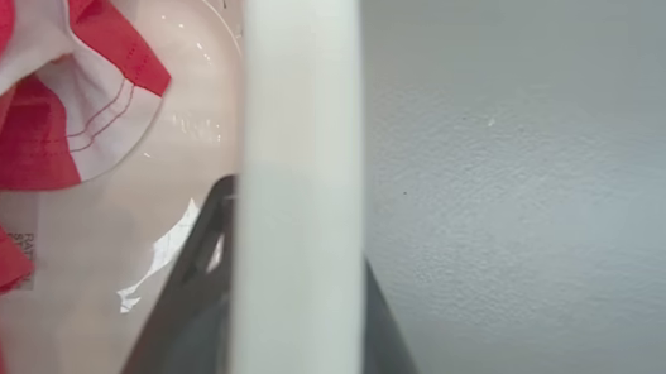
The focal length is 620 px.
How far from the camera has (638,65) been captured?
21.0 centimetres

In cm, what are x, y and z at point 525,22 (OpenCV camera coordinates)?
(6.5, -5.6, 21.5)

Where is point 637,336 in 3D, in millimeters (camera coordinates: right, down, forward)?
(95, 47, 201)

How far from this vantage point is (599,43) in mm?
212

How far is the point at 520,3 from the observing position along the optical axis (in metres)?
0.21

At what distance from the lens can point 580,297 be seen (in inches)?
8.03

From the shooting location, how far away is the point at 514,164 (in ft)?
0.69

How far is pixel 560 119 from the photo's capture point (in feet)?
0.69

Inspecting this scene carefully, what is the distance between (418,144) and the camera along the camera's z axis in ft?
0.70

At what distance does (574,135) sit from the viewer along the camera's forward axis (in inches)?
8.23

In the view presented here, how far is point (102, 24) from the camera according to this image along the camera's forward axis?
0.618ft

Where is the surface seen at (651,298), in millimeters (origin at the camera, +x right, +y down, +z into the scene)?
(100, 35, 202)
